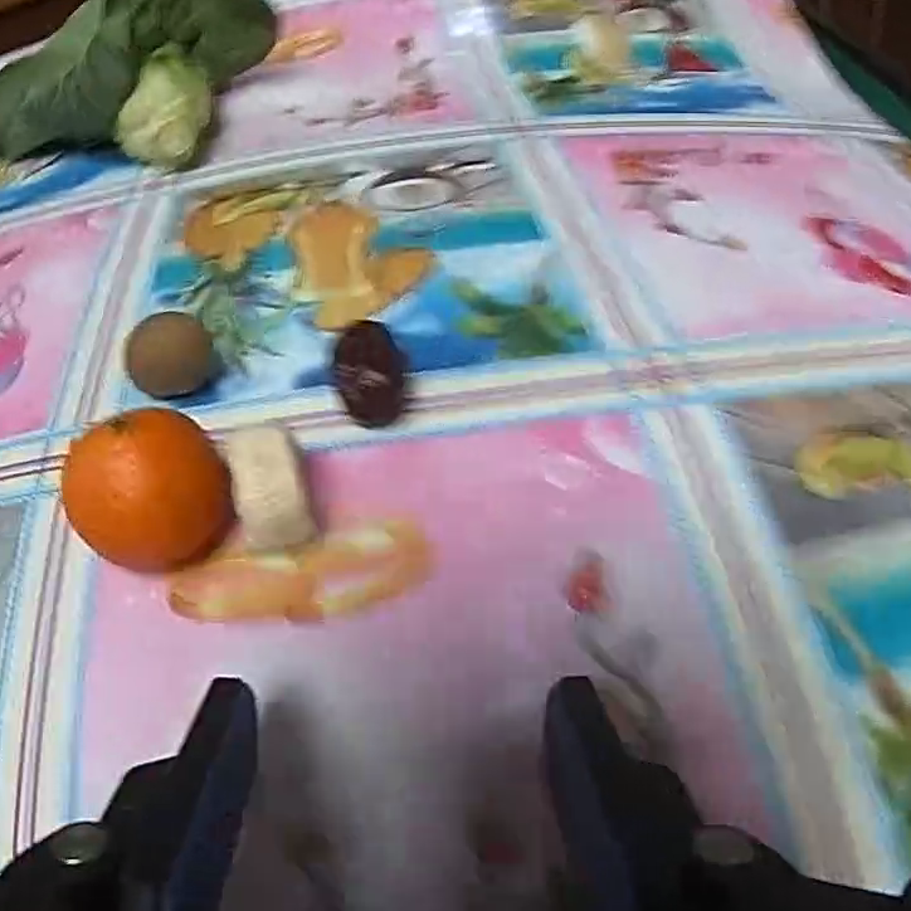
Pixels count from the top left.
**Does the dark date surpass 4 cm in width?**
no

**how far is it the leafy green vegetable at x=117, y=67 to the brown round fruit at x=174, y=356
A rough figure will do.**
15 cm

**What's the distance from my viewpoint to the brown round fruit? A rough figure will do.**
17 cm

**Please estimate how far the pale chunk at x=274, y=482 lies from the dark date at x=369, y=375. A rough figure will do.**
4 cm

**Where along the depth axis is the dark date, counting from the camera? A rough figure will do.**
16 cm

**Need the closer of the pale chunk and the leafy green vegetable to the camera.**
the pale chunk

